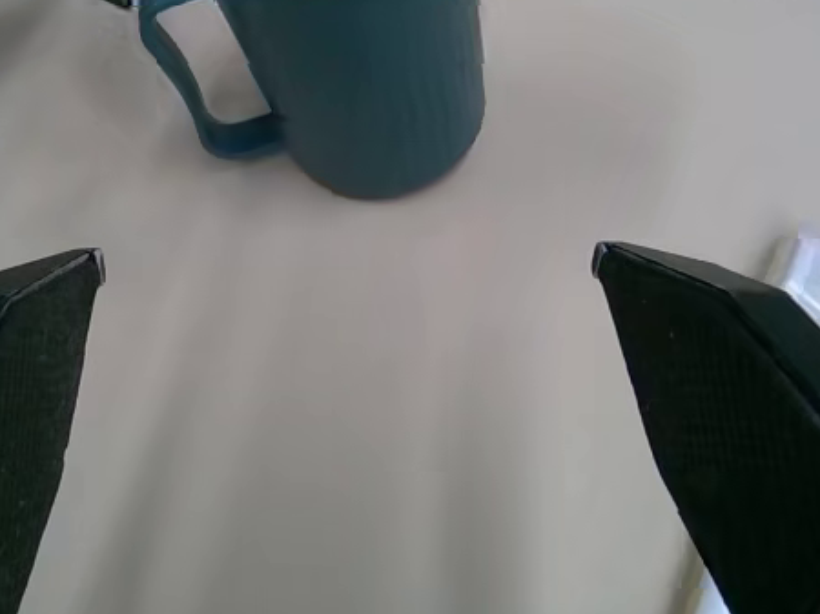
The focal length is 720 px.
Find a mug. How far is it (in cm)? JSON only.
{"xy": [361, 8], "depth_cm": 18.6}
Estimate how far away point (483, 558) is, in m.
0.17
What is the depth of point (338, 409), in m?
0.21
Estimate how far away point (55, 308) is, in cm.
8.7
